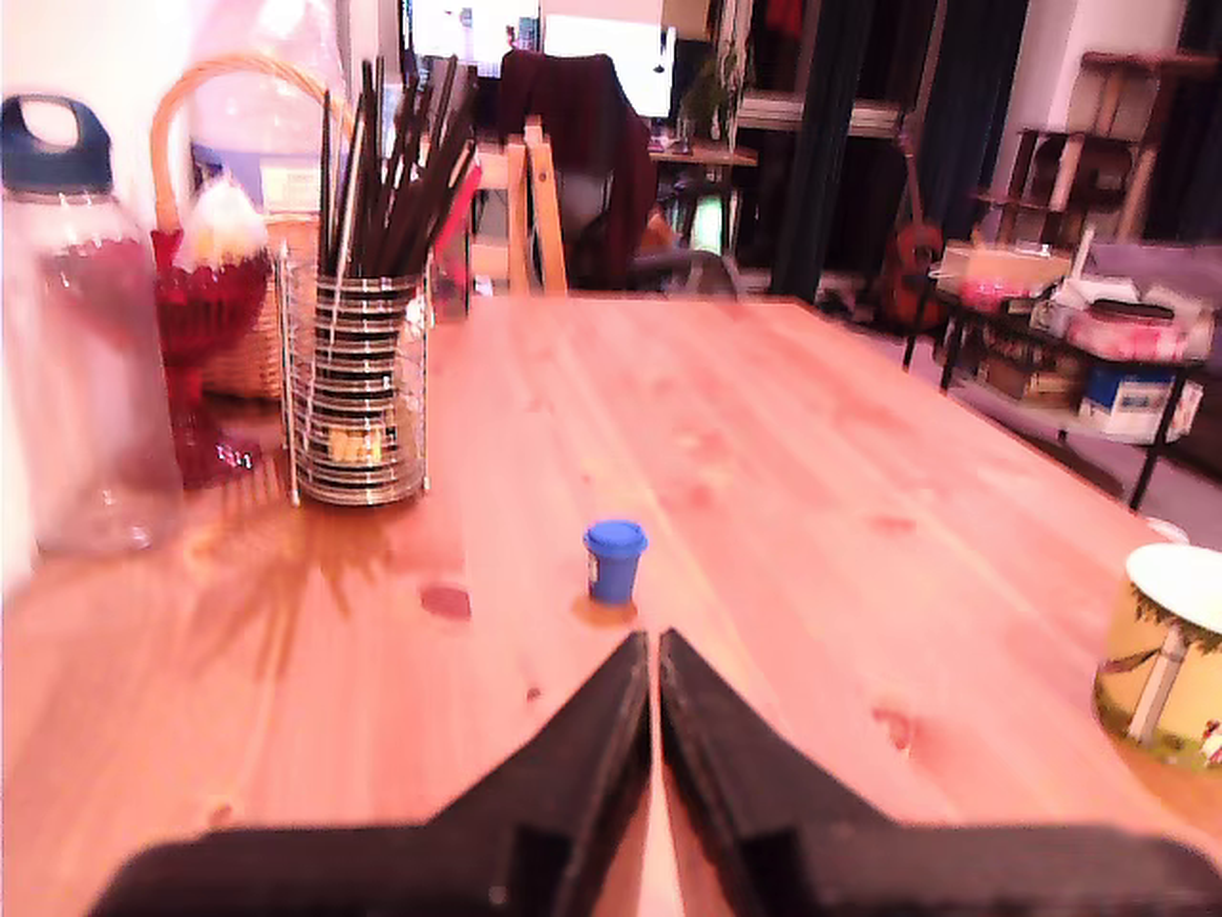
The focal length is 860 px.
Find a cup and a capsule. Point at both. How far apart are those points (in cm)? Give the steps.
Cup: at (1171, 656), depth: about 39.0 cm
Capsule: at (615, 558), depth: about 47.1 cm
Gap in the image plane: about 25.3 cm
Depth gap = 47.1 - 39.0 = 8.1 cm
Straight-line distance = sqrt(gap in the image plane^2 + depth gap^2) = sqrt(25.3^2 + 8.1^2) = 26.6 cm
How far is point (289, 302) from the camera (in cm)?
52.3
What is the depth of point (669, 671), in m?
0.112
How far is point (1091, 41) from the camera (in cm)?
343.7
